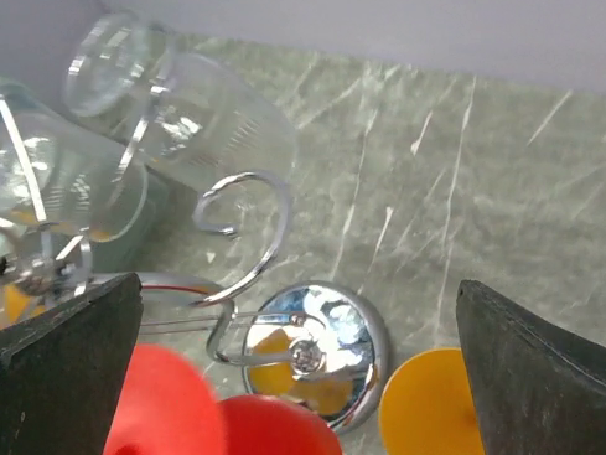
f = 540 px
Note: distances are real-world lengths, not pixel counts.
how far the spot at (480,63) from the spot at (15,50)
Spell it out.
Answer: Fifty-nine centimetres
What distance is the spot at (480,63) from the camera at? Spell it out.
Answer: Fifty-three centimetres
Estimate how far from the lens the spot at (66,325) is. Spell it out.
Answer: Eleven centimetres
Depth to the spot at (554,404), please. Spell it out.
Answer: Nine centimetres
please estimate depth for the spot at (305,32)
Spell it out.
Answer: Sixty-two centimetres
